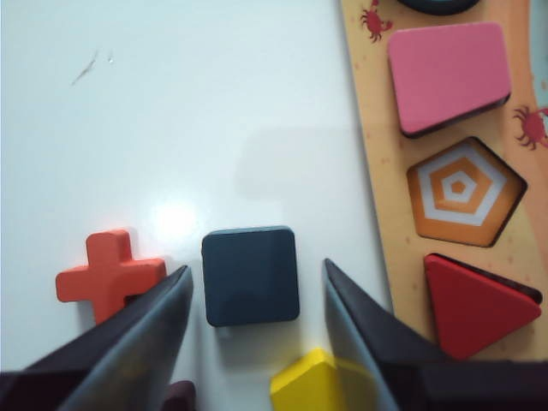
How far back from the lens is the cube near 250,276?
Around 13.4 centimeters.
How far away does pixel 184,15 sit from the point where this was shot?
Around 14.4 centimeters.
Can you tell if pixel 147,249 is more than 10 centimeters away from the camera?
Yes.
